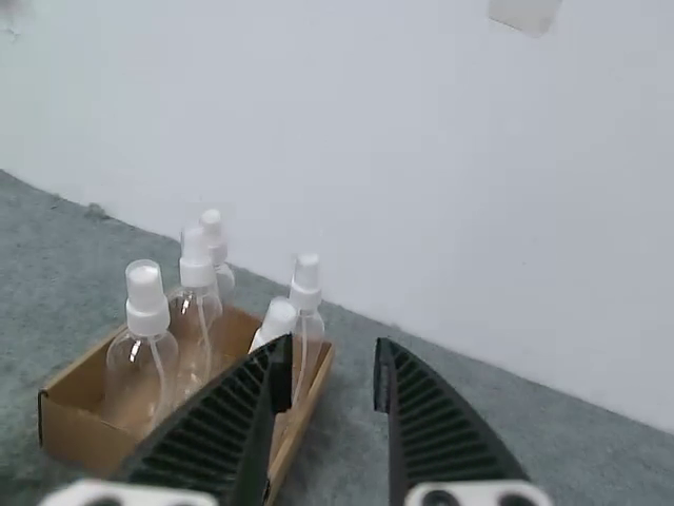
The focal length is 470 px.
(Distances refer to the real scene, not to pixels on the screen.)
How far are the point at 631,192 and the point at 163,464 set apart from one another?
0.47 m

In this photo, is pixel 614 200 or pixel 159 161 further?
pixel 159 161

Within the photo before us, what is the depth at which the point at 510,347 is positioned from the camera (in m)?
0.52

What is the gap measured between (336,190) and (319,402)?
22.9cm

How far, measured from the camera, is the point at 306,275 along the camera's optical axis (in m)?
0.32

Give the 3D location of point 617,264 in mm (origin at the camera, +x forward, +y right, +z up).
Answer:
(465, 264, -10)

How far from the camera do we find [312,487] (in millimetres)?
324

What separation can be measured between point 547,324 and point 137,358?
0.40 metres

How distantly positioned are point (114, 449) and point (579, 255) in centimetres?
42.9

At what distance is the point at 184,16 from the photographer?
0.50m

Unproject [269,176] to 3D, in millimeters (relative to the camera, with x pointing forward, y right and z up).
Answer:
(534, -88, 87)

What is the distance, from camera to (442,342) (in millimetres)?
535

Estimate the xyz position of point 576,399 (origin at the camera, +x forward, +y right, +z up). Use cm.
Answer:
(47.7, 23.0, -14.5)

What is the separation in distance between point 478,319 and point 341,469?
0.802ft

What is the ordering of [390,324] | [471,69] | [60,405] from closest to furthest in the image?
[60,405] < [471,69] < [390,324]

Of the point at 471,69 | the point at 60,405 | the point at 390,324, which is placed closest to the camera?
the point at 60,405

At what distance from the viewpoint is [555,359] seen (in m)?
0.51

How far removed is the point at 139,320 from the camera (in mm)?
260

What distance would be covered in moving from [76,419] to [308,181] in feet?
1.04

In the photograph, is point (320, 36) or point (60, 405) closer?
point (60, 405)

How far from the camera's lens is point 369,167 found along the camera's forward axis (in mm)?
496

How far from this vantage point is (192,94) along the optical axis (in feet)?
1.73

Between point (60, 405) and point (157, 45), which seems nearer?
point (60, 405)
